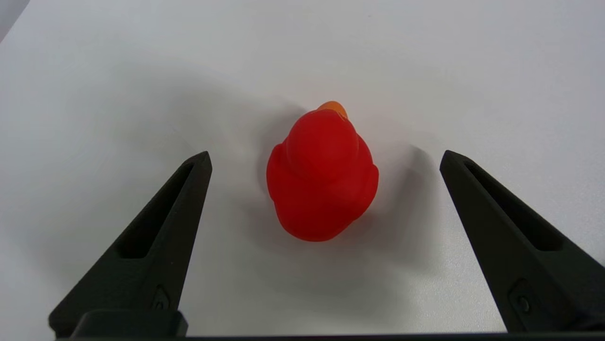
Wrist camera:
I'm curious how wide the duck is. [centimetres] Digits only. 4.4
What is the depth value of the duck? [centimetres] Digits only. 11.1
